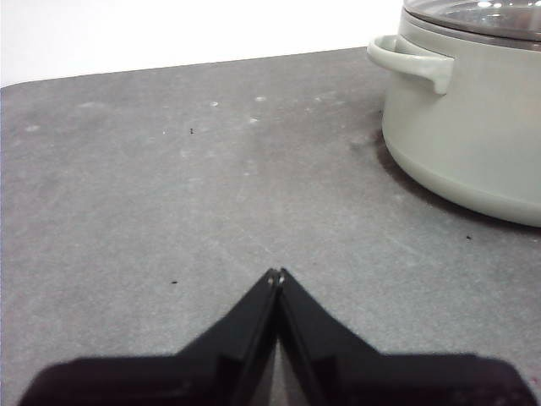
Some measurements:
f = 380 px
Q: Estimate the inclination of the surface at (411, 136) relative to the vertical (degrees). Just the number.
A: 1
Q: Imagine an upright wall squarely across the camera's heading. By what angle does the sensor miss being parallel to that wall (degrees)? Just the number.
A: 36
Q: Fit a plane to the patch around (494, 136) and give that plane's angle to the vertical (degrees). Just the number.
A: 3
